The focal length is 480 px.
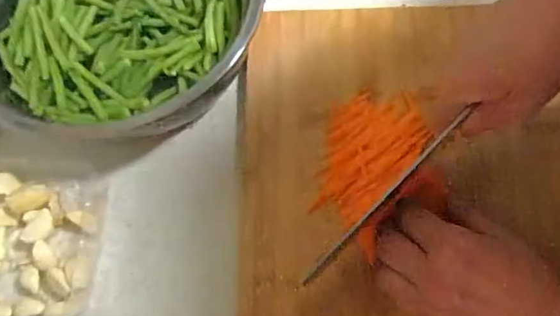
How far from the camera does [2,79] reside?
0.474 m

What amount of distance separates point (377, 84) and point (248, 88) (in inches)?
4.74

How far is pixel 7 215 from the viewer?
46.7cm

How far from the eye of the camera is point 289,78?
463mm

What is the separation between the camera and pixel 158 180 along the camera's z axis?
469 mm

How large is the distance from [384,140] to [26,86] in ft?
1.022

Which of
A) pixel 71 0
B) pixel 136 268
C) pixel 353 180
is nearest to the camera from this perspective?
pixel 353 180

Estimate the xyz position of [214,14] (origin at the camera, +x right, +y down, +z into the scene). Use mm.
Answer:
(-53, -126, 468)

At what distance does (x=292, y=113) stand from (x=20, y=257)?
0.265 meters

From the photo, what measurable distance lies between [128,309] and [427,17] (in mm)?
367

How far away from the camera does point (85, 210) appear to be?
451 mm

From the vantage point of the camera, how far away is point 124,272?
0.436m

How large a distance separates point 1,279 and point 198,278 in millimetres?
159

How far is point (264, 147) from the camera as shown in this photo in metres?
0.445

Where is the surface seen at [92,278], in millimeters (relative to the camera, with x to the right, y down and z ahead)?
(-151, 101, 430)

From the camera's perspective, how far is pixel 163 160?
473 millimetres

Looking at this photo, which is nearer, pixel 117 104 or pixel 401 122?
pixel 401 122

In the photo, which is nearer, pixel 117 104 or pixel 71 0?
pixel 117 104

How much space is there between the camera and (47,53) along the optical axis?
48.4 cm

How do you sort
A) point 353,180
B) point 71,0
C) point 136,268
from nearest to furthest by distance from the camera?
point 353,180
point 136,268
point 71,0

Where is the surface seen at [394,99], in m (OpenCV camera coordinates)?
(0.103, -0.052, 0.423)

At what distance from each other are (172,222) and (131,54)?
0.488 ft
